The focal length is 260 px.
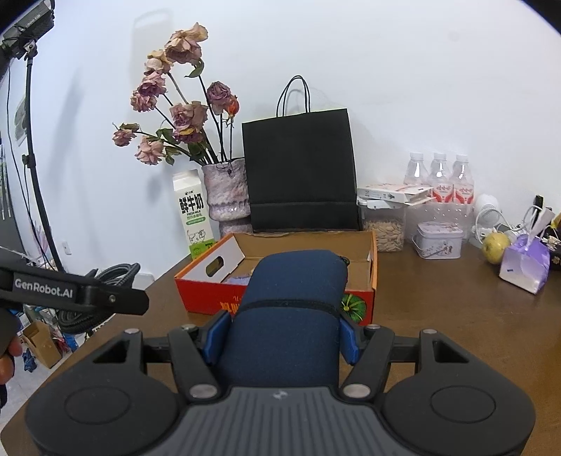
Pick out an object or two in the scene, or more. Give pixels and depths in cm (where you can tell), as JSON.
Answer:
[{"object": "tin", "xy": [438, 240], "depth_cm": 49.1}, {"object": "navy blue zip pouch", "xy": [291, 308], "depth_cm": 12.1}, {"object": "purple gift box", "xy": [524, 266]}, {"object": "pear", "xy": [494, 247], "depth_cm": 41.3}]

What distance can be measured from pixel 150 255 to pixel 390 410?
1078 millimetres

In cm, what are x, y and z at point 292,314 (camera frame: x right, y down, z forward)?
(0.5, 2.8, 11.8)

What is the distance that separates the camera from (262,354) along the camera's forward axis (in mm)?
103

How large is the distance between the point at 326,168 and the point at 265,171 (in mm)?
144

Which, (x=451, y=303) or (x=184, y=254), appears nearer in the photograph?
(x=451, y=303)

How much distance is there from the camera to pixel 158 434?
39 millimetres

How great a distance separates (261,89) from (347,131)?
291 mm

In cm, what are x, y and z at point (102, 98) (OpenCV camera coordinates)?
(-72.4, -62.9, 73.3)

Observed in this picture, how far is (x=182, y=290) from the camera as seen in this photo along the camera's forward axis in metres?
0.43

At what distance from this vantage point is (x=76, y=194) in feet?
3.25

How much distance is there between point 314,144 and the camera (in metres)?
0.52

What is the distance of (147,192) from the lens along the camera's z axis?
0.85 metres

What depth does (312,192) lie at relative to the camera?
56.2 centimetres

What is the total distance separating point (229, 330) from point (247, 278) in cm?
41.8

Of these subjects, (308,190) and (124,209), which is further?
(124,209)

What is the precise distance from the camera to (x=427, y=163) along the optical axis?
549 millimetres

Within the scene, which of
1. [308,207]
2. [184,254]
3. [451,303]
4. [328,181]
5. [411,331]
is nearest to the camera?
[411,331]
